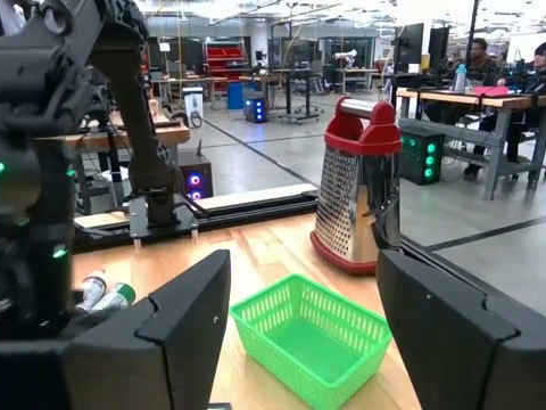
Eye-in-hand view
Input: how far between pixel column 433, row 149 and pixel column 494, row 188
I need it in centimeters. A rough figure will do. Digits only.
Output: 62
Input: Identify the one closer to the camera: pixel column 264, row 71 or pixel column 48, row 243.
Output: pixel column 48, row 243
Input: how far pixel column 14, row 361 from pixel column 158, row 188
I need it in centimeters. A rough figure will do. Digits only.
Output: 67
